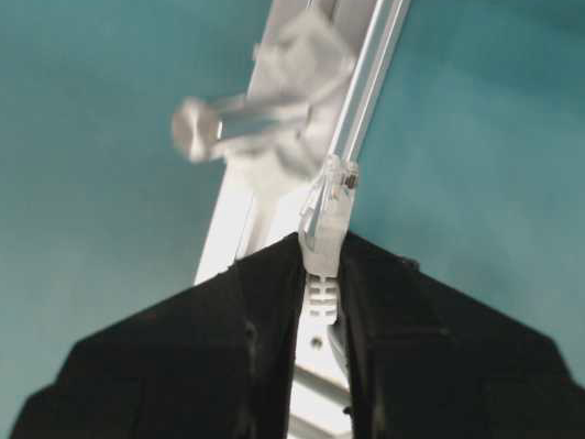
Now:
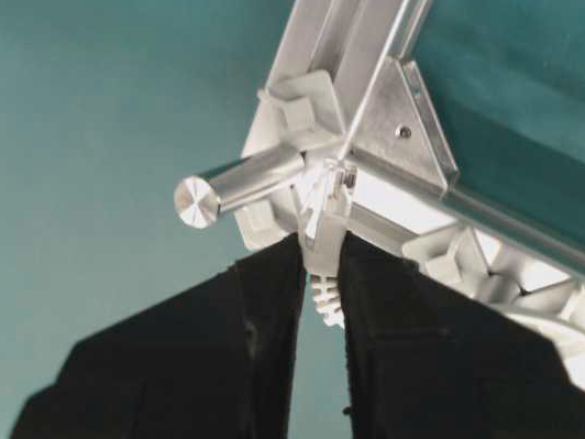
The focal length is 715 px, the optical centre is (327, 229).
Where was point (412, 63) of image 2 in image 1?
hidden
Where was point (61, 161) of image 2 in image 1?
[19, 344]
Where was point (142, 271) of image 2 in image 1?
out of view
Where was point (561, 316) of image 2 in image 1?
out of view
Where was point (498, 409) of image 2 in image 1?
on the gripper
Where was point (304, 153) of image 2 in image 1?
hidden
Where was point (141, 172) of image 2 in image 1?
hidden
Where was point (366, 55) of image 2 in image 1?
hidden
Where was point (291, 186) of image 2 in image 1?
hidden
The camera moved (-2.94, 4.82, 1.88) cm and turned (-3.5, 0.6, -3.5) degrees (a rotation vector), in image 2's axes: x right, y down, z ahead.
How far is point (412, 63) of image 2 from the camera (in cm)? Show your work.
In image 1: hidden, so can't triangulate
Depth ≈ 20.7 cm
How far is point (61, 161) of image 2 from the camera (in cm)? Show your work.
In image 1: (19, 344)
Lens distortion: small
Corrected for the turn = (19, 344) rotated by (3.5, -0.6, 3.5) degrees = (7, 281)
Parallax in y = 281 - 161 = 120 px
Pixels from centre = 281 - 229 = 52 px
Depth = (focal length * move down - pixels from centre * move ahead) / parallax = (715 * 4.82 - 52 * 1.88) / 120 = (3446.3 - 97.76) / 120 = 3348.54 / 120 = 27.9 cm
